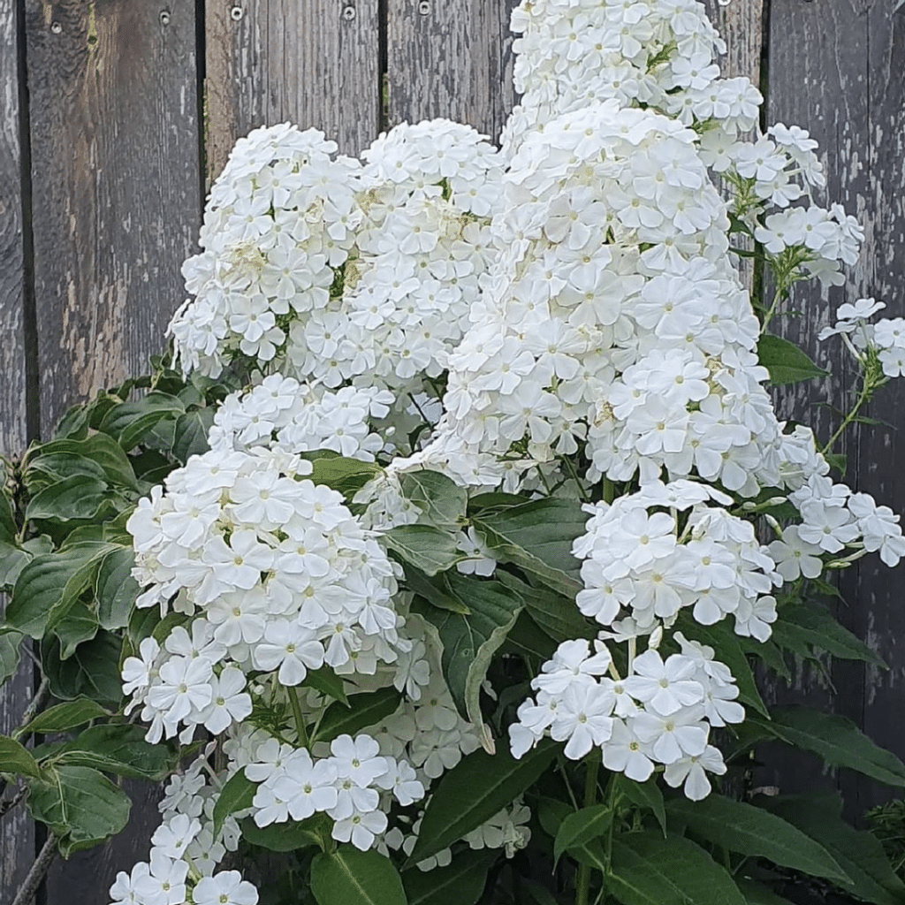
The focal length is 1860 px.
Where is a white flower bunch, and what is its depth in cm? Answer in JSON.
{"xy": [254, 589], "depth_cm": 89.0}
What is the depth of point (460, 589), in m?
0.957
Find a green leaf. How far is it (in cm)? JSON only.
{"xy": [756, 834], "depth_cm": 98.4}
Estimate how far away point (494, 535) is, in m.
0.963
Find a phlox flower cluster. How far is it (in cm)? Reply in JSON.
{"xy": [612, 317], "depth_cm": 95.7}
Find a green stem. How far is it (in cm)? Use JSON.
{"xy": [853, 414], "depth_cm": 118.2}
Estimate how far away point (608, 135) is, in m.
0.969
